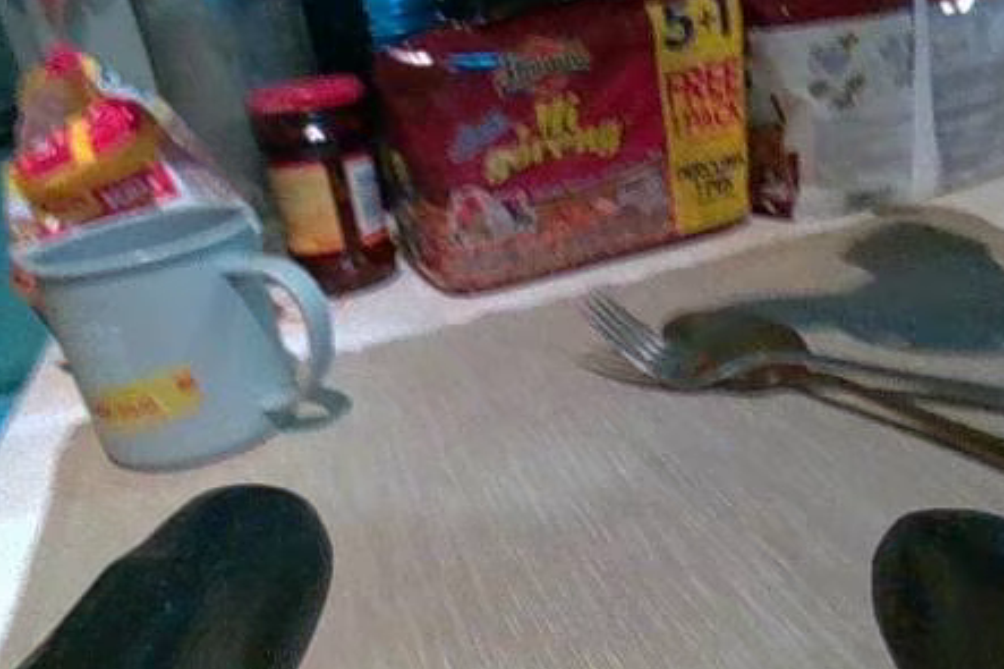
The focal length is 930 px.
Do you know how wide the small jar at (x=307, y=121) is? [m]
About 0.056m.
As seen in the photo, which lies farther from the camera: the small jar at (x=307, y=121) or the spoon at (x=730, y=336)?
I think the small jar.
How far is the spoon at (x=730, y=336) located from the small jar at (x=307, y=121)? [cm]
My estimate is 25.7cm.
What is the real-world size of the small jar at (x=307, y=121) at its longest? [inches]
It's about 4.3in long.
